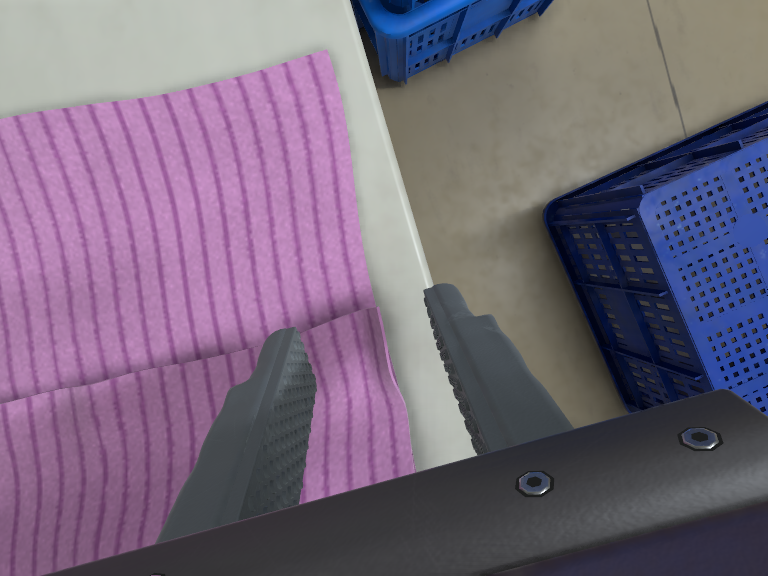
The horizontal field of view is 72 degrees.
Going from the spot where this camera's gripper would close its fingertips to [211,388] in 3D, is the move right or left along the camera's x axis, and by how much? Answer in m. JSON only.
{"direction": "left", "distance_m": 0.074}

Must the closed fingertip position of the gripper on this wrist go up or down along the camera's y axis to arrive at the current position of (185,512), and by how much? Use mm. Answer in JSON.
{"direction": "down", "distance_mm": 24}

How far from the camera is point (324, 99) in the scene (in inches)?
9.28

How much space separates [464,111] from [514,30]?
0.521 feet

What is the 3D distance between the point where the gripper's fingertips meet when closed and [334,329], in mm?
51

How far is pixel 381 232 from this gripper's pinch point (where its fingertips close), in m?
0.071

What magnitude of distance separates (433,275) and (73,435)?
28.71 inches

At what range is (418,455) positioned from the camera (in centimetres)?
24.8

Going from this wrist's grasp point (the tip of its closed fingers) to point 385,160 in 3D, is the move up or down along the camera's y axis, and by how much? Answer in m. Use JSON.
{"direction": "up", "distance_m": 0.075}

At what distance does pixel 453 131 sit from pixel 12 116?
2.493 ft

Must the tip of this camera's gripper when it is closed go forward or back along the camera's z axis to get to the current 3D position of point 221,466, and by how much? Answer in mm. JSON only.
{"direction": "back", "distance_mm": 76}

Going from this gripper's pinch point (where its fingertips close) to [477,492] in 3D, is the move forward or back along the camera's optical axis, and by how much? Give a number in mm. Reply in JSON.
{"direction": "back", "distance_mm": 118}

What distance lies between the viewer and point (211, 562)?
6.8cm

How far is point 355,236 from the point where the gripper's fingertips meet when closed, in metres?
0.069

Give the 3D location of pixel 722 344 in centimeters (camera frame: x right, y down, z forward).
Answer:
(59.8, 10.0, 93.3)

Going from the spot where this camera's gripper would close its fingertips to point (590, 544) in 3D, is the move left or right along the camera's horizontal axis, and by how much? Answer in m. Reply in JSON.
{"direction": "right", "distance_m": 0.027}

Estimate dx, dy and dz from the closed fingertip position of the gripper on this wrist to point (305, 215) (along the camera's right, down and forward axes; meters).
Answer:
(-0.030, -0.050, 0.055)

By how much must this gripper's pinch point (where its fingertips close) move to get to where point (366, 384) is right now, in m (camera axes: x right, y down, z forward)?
(-0.003, 0.026, 0.055)

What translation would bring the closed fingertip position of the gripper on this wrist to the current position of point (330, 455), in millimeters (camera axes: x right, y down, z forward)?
(-19, 58, 55)

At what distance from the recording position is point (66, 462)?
0.816ft
